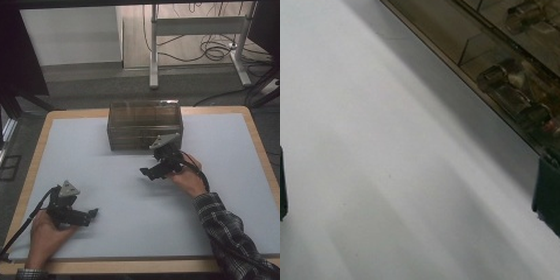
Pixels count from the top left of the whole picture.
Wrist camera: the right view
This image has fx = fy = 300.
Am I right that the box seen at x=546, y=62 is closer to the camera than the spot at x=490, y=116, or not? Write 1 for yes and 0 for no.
1
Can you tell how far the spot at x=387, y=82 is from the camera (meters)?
It's about 0.157 meters away.
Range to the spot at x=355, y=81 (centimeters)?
I'd estimate 15.5 centimeters.
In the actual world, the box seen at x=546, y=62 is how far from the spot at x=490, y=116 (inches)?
Estimated: 1.7 inches.
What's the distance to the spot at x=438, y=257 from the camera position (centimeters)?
Roughly 11.6 centimeters from the viewpoint.
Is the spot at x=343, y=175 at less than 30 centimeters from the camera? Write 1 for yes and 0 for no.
1
